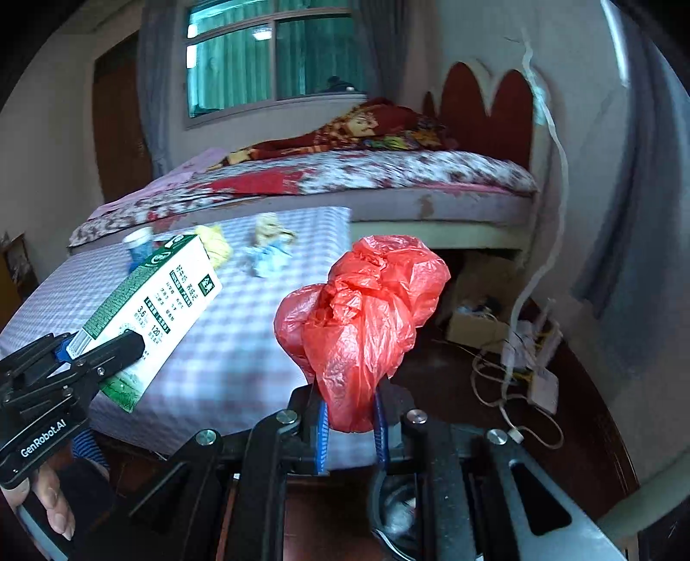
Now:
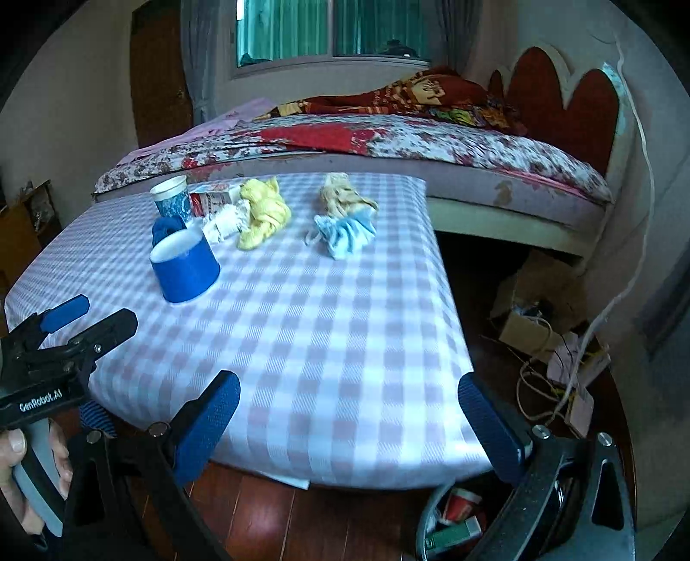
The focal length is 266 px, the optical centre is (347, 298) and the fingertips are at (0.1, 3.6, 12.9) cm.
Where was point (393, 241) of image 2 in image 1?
[307, 259]
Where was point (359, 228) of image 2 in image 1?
[276, 252]
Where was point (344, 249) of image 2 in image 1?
[265, 269]
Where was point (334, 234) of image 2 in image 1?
[256, 259]
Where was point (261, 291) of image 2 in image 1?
[205, 309]
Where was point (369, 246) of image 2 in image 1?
[287, 265]
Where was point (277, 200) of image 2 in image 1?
[221, 240]
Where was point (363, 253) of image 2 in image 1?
[283, 270]
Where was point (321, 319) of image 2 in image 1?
[244, 324]
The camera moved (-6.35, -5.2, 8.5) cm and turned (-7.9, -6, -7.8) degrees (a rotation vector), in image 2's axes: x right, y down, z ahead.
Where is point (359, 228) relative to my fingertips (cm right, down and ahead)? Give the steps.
Match in image 1: (276, 252)
Lens distortion: too large to triangulate
Depth by eye ≈ 28.3 cm
Right of the camera ≈ 1.4 cm
Down from the camera ≈ -7.6 cm
From the fingertips = (right, down, depth) - fingertips = (1.4, -7.6, 28.3) - (0.1, 3.6, 12.9) = (1.3, -11.2, 15.4) cm
Between the fingers? no
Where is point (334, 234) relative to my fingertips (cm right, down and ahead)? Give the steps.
Match in image 1: (256, 259)
Lens distortion: too large to triangulate
Depth by eye ≈ 28.5 cm
Right of the camera = (x - centre x) * depth / focal length = (334 - 347) * 28.5 / 266 = -1.4 cm
Down from the camera = (y - centre y) * depth / focal length = (234 - 298) * 28.5 / 266 = -6.9 cm
From the fingertips = (right, down, depth) - fingertips = (-1.4, -6.9, 28.5) - (0.1, 3.6, 12.9) = (-1.5, -10.5, 15.6) cm
Between the fingers? no
